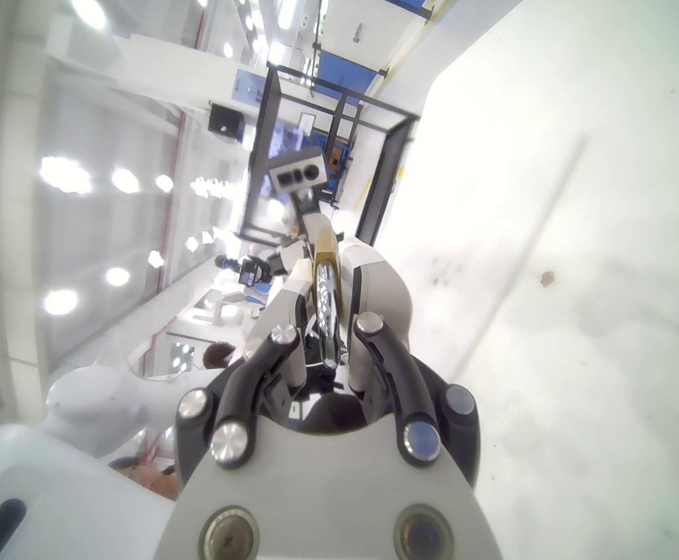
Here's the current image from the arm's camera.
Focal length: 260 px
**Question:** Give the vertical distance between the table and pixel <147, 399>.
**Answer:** 15.3 inches.

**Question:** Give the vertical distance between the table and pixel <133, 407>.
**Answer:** 15.7 inches.

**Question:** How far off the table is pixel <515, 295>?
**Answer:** 0.0 inches.

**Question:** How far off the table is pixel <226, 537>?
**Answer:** 8.3 inches.

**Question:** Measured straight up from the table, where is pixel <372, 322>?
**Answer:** 7.0 inches.

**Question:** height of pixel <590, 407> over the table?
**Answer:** 0.0 inches.

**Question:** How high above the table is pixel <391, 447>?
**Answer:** 7.0 inches.

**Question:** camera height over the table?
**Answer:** 8.3 inches.

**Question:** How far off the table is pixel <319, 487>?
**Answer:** 7.6 inches.

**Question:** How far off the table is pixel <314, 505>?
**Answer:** 7.7 inches.

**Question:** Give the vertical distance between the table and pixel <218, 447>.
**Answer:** 8.5 inches.

